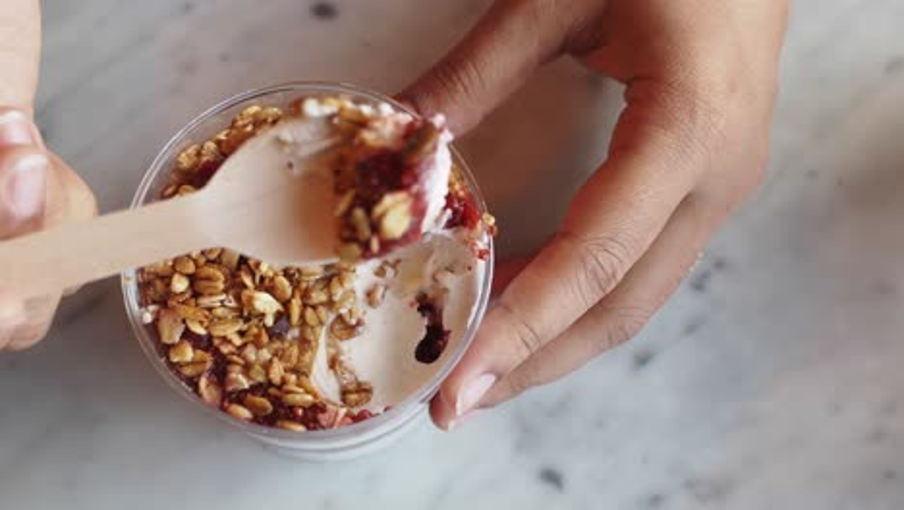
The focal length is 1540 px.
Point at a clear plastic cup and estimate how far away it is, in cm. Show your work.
Position in the image: (269, 435)
Opposite edges: (215, 107), (369, 451)
Apparent span = sqrt((369 - 215)^2 + (451 - 107)^2) = 377 px
Real span ≈ 9.6 cm
Depth = focal length * real span / apparent span = 1540 * 9.6 / 377 = 39.2 cm
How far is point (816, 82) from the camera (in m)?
0.444
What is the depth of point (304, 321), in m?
0.382
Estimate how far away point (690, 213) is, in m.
0.408
